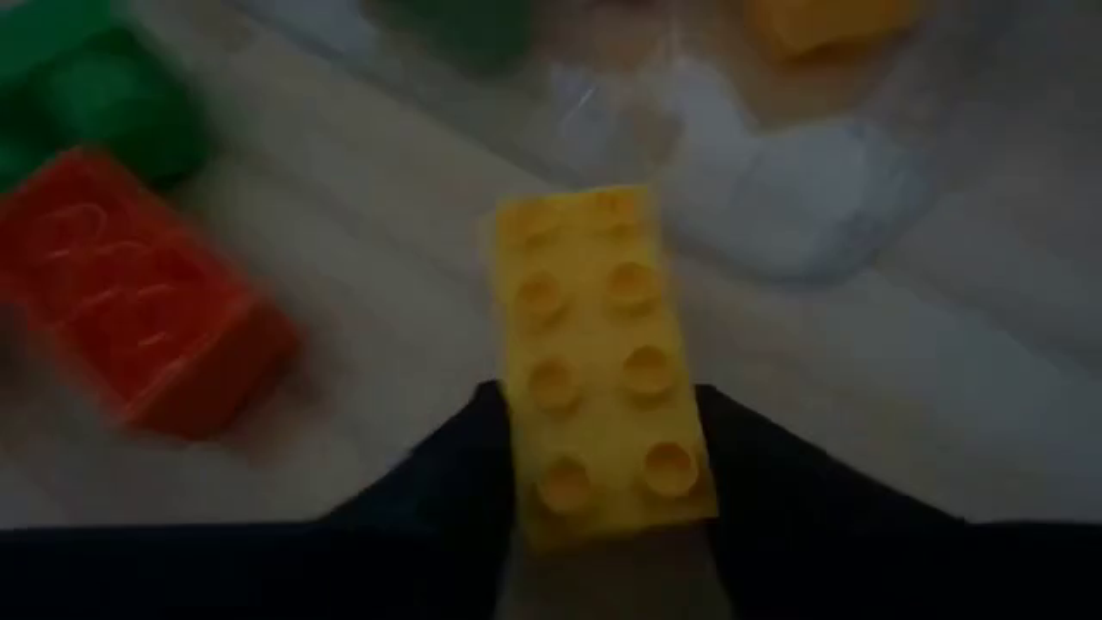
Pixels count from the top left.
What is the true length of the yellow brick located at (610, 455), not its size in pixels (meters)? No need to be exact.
The longest side of the yellow brick located at (610, 455) is approximately 0.06 metres.
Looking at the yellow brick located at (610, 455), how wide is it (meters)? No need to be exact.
A grasp on the yellow brick located at (610, 455) requires a jaw opening of about 0.03 metres.
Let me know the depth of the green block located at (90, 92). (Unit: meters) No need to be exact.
The camera is separated from the green block located at (90, 92) by 0.11 metres.
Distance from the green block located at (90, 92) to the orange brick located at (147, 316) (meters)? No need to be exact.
The green block located at (90, 92) lies at a distance from the orange brick located at (147, 316) of about 0.05 metres.
